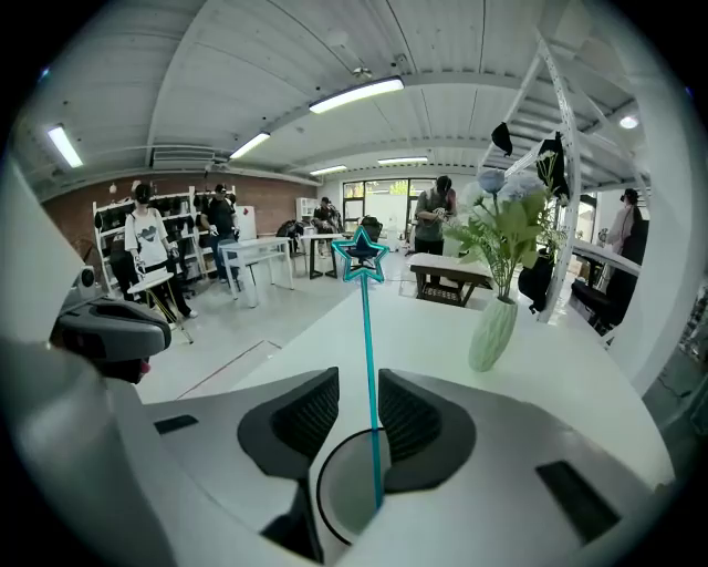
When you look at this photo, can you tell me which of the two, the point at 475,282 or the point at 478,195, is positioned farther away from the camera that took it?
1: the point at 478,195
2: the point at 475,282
2
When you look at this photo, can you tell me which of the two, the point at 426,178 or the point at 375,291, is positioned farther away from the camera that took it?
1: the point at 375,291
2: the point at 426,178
2
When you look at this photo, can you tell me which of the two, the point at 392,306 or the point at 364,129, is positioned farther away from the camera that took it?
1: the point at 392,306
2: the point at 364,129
2
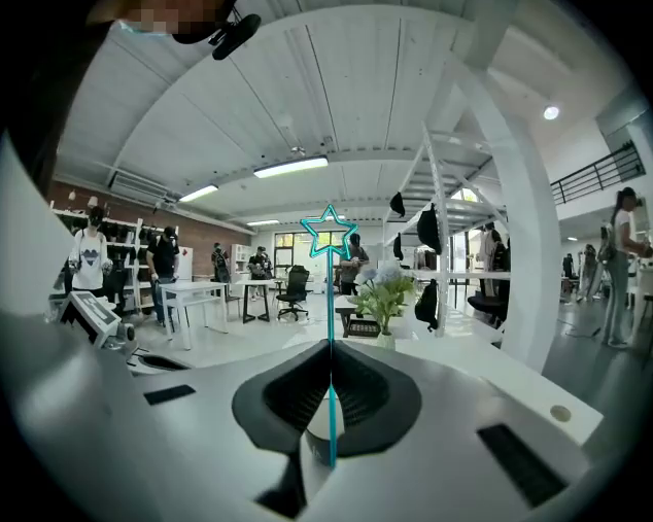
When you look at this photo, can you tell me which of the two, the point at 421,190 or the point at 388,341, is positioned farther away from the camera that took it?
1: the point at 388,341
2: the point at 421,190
2
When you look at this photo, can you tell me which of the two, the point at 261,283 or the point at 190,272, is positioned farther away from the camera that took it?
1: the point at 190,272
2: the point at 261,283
1
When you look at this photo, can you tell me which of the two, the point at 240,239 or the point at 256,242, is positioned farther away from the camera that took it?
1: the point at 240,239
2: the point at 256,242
1
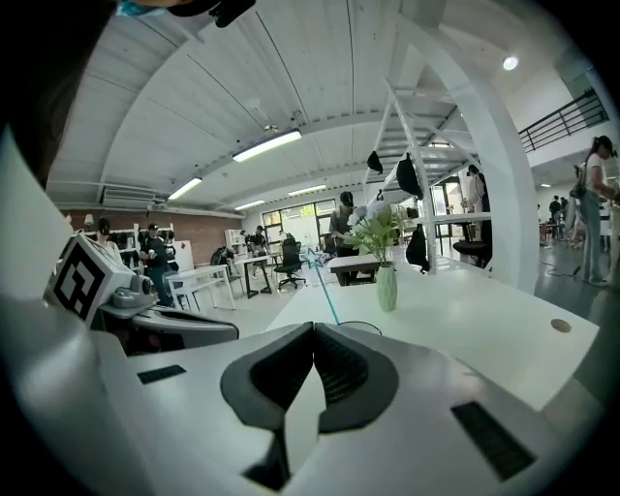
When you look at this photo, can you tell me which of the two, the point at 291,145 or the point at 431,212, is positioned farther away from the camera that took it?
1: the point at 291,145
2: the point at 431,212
1
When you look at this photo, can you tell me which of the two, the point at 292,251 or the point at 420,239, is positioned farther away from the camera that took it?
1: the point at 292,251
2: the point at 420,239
1
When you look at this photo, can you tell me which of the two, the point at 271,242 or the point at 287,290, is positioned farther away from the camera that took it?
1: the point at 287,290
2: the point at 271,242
2
